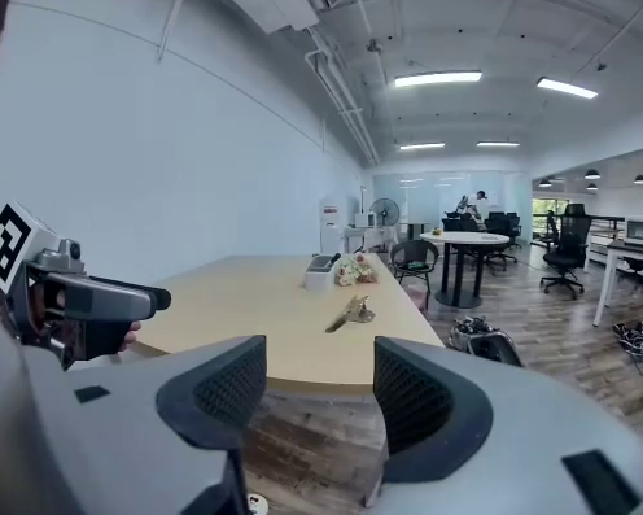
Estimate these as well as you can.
Query: Give me the range from the camera to the point at (366, 400).
[a] 1.74 m
[b] 0.27 m
[c] 0.94 m
[d] 0.51 m
Result: b
Query: Which has more distance from the camera: the point at (285, 214) or the point at (354, 75)?
[a] the point at (285, 214)
[b] the point at (354, 75)
Result: b
Query: What's the camera's distance to the point at (481, 160)?
[a] 14.18 m
[b] 2.10 m
[c] 7.50 m
[d] 3.97 m
Result: d
Query: The point at (354, 75) is how far from the point at (406, 148)?
[a] 2.53 m
[b] 4.57 m
Result: a
Query: Going by depth from the camera, is the point at (345, 406) the nearer one relative to the point at (406, 148)?
[a] Yes
[b] No
Result: a
